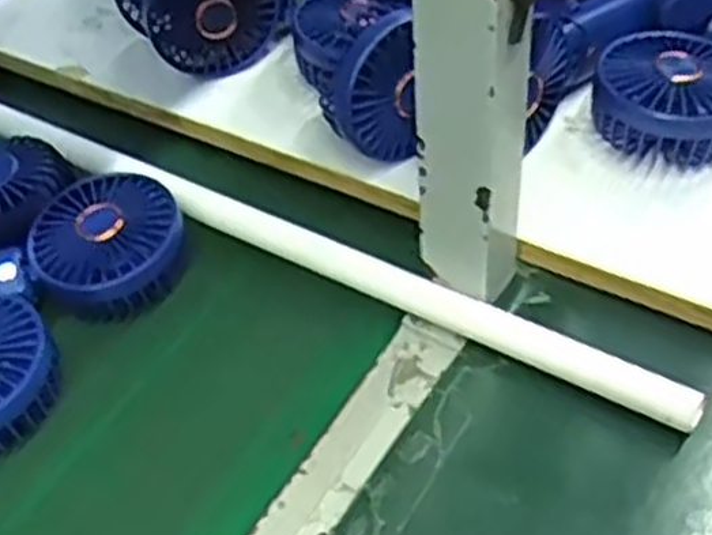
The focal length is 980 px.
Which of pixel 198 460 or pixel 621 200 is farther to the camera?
pixel 621 200

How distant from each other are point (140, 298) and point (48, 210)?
3.10 inches

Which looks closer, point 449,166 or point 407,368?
point 449,166

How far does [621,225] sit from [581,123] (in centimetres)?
8.5

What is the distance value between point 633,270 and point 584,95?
0.130 m

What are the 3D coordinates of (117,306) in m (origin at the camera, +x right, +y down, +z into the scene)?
(-0.134, 0.022, 0.546)

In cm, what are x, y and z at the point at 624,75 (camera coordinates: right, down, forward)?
(15.0, -10.8, 55.6)

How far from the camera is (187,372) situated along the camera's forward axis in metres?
0.521

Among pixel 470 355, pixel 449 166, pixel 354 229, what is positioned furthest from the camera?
pixel 354 229

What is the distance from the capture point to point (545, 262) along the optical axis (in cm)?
54.2

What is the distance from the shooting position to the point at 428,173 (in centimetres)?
46.9

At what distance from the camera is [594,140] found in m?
0.585

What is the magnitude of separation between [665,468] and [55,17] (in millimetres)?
526

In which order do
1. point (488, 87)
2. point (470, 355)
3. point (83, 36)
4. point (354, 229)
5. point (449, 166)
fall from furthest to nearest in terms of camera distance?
point (83, 36) > point (354, 229) > point (470, 355) > point (449, 166) > point (488, 87)

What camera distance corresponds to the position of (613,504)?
1.503 feet

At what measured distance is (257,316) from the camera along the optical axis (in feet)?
1.762

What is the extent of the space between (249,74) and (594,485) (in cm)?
35.4

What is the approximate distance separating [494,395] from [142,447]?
7.12 inches

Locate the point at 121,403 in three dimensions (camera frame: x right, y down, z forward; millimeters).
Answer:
(-123, 72, 513)

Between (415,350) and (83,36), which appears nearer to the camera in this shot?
(415,350)

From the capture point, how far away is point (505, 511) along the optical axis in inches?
17.99

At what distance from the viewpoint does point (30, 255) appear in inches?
21.81

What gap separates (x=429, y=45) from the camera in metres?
0.412
